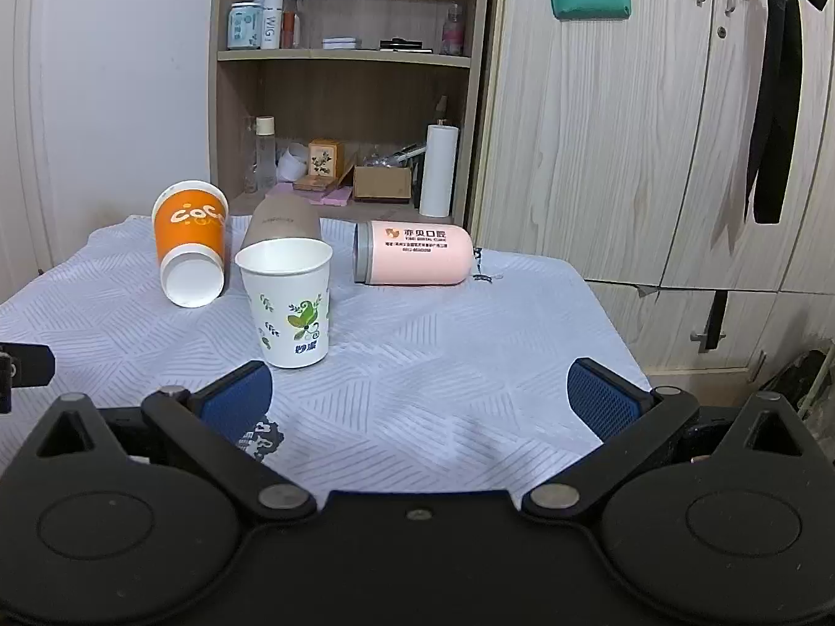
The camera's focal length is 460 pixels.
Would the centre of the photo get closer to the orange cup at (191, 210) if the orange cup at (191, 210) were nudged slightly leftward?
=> no
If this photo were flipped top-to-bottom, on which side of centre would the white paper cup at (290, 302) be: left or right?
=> left
